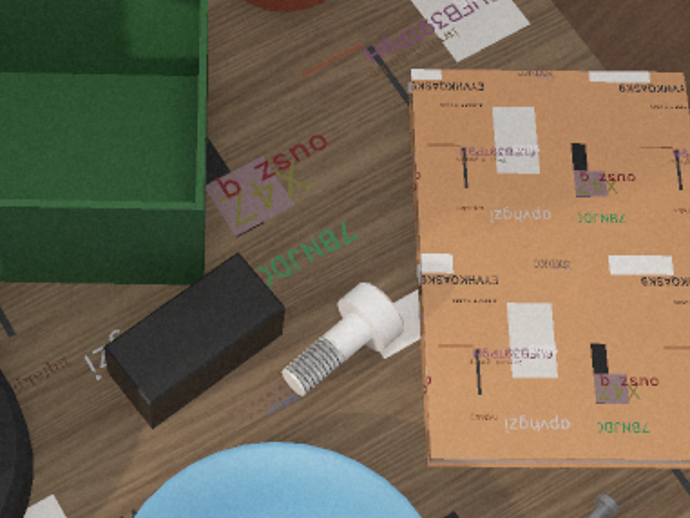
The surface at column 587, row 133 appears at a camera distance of 76.4 cm.
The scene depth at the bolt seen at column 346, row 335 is 70.1 cm.
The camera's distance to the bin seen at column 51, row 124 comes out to 75.4 cm.
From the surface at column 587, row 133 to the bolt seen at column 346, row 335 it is 16.5 cm.
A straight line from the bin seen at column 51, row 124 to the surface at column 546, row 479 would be 29.2 cm long.
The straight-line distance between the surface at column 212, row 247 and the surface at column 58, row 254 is 8.0 cm.
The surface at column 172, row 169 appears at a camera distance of 75.0 cm.
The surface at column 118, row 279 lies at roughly 72.2 cm from the camera.
